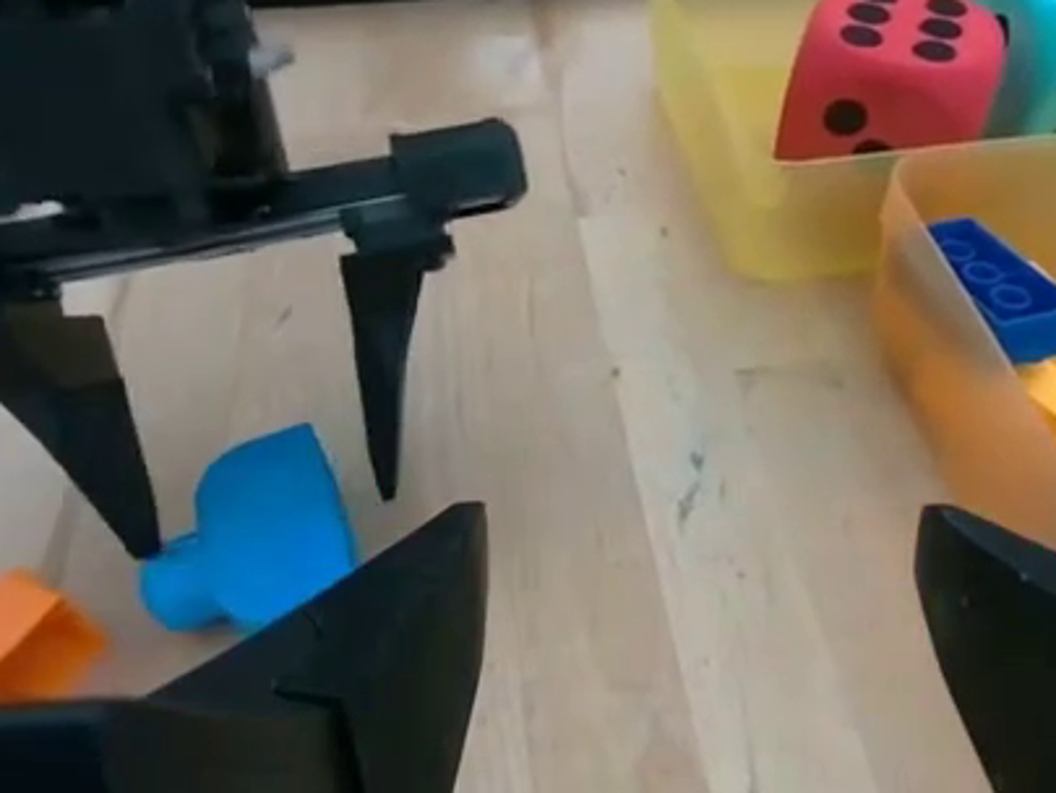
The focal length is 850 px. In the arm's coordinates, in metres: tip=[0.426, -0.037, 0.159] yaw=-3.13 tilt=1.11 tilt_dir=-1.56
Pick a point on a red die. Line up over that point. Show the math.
Red die: pixel (895, 79)
Going straight down, the gripper lands: below the picture
Offset right in the picture: about 0.091 m
Offset up in the picture: about 0.247 m
Picture right, in the arm's axes = (cos(yaw), sin(yaw)) = (cos(-3.13), sin(-3.13)) = (-1.000, -0.012)
Picture up, in the arm's axes = (-sin(yaw), cos(yaw)) = (0.012, -1.000)
Move = offset right * picture right + offset up * picture up = 0.091 * (-1.000, -0.012) + 0.247 * (0.012, -1.000) = (-0.088, -0.248) m
Goal = tip + move = (0.426, -0.037) + (-0.088, -0.248) = (0.338, -0.285) m
Length of the move = sqrt((-0.088)^2 + (-0.248)^2) = 0.263 m
Lined up before the move (within 0.02 m)? 0.263 >= 0.02, so no
